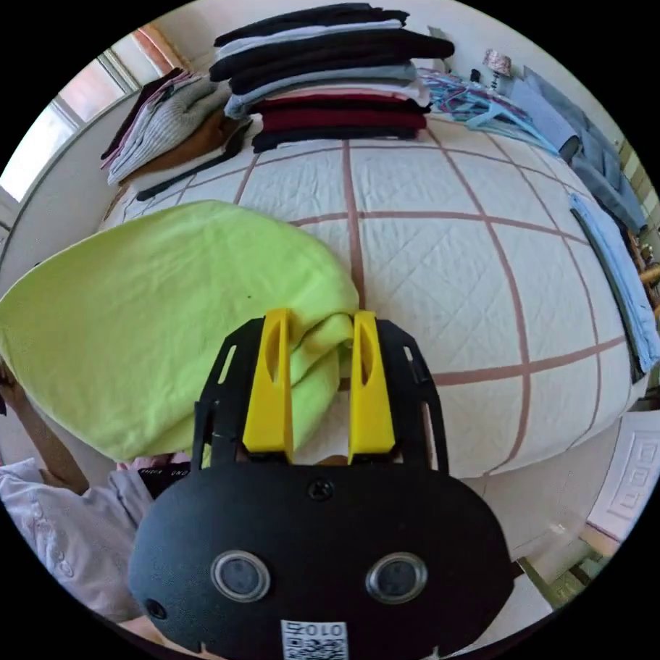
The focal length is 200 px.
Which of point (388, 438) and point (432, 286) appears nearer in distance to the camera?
point (388, 438)

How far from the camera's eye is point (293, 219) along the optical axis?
213 mm

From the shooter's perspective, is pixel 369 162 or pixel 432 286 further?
pixel 369 162

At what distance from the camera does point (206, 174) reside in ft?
0.962

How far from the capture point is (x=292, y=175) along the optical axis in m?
0.243

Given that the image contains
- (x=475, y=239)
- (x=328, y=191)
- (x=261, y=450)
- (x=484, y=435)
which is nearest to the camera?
(x=261, y=450)

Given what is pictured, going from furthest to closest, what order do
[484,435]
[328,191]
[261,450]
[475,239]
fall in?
[328,191] > [475,239] > [484,435] > [261,450]

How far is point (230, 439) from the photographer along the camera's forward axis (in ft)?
0.190

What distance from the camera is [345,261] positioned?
188mm

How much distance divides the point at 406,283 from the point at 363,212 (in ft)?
0.322

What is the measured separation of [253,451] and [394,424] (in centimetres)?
4.9

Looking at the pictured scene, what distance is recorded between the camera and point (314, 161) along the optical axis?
247mm

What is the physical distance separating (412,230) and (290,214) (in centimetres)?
13.9

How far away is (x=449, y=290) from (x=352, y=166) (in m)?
0.217

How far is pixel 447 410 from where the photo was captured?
142 millimetres

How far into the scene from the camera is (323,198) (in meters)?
0.217

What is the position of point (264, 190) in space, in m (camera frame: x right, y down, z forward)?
(-0.092, -0.200, 0.242)

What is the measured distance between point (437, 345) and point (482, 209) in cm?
19.5

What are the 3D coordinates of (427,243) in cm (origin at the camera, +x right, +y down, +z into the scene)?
(9.8, -8.7, 18.1)

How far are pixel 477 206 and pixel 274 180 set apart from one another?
279mm

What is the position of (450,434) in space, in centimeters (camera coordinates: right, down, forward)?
(10.2, 8.6, 13.8)

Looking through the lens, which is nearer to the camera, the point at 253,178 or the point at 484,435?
the point at 484,435

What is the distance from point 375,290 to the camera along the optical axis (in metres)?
0.177
